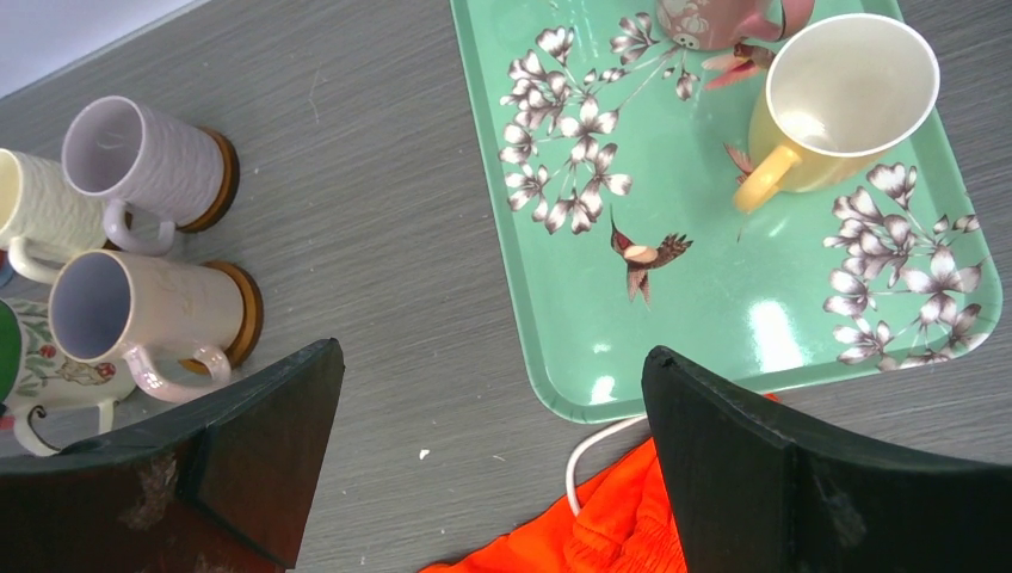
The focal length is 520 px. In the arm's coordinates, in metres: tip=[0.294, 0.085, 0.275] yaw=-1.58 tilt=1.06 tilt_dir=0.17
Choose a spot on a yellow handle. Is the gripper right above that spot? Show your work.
Yellow handle: at (760, 185)
Going straight down, the gripper lands at: (595, 368)
Gap right in the image: about 0.106 m
Gap up in the image: about 0.100 m
Image right, in the arm's axes = (cos(yaw), sin(yaw)) = (cos(-1.58), sin(-1.58)) = (-0.009, -1.000)
Image up, in the arm's axes = (-sin(yaw), cos(yaw)) = (1.000, -0.009)
Move = gap right * image right + gap up * image up = 0.106 * (-0.009, -1.000) + 0.100 * (1.000, -0.009) = (0.099, -0.107) m
New position = tip + move = (0.294, 0.085) + (0.099, -0.107) = (0.393, -0.022) m
Distance to move = sqrt(0.099^2 + (-0.107)^2) = 0.146 m
Lined up (within 0.02 m)? 0.146 >= 0.02, so no
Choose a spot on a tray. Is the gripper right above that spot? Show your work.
Tray: at (852, 291)
Going straight down, the gripper lands at: (595, 368)
Gap right in the image: about 0.178 m
Gap up in the image: about 0.051 m
Image right, in the arm's axes = (cos(yaw), sin(yaw)) = (cos(-1.58), sin(-1.58)) = (-0.009, -1.000)
Image up, in the arm's axes = (-sin(yaw), cos(yaw)) = (1.000, -0.009)
Move = gap right * image right + gap up * image up = 0.178 * (-0.009, -1.000) + 0.051 * (1.000, -0.009) = (0.049, -0.178) m
New position = tip + move = (0.294, 0.085) + (0.049, -0.178) = (0.343, -0.093) m
Distance to move = sqrt(0.049^2 + (-0.178)^2) = 0.185 m
Lined up (within 0.02 m)? 0.185 >= 0.02, so no
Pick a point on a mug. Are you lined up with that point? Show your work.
Mug: at (849, 96)
Going straight down, the gripper lands at: (595, 368)
Gap right in the image: about 0.170 m
Gap up in the image: about 0.169 m
Image right, in the arm's axes = (cos(yaw), sin(yaw)) = (cos(-1.58), sin(-1.58)) = (-0.009, -1.000)
Image up, in the arm's axes = (-sin(yaw), cos(yaw)) = (1.000, -0.009)
Move = gap right * image right + gap up * image up = 0.170 * (-0.009, -1.000) + 0.169 * (1.000, -0.009) = (0.167, -0.172) m
New position = tip + move = (0.294, 0.085) + (0.167, -0.172) = (0.461, -0.087) m
Distance to move = sqrt(0.167^2 + (-0.172)^2) = 0.240 m
Lined up (within 0.02 m)? 0.240 >= 0.02, so no
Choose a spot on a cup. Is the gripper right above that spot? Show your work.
Cup: at (153, 164)
Going straight down, the gripper lands at: (595, 368)
Gap right in the image: about -0.357 m
Gap up in the image: about 0.171 m
Image right, in the arm's axes = (cos(yaw), sin(yaw)) = (cos(-1.58), sin(-1.58)) = (-0.009, -1.000)
Image up, in the arm's axes = (-sin(yaw), cos(yaw)) = (1.000, -0.009)
Move = gap right * image right + gap up * image up = -0.357 * (-0.009, -1.000) + 0.171 * (1.000, -0.009) = (0.174, 0.355) m
New position = tip + move = (0.294, 0.085) + (0.174, 0.355) = (0.468, 0.440) m
Distance to move = sqrt(0.174^2 + 0.355^2) = 0.395 m
Lined up (within 0.02 m)? 0.395 >= 0.02, so no
